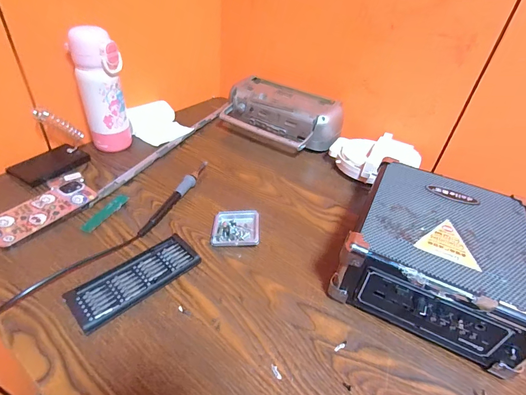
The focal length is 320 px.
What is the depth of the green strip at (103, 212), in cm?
49.8
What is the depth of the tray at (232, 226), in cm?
49.1
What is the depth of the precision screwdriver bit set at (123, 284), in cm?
40.6
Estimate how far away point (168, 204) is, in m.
0.526
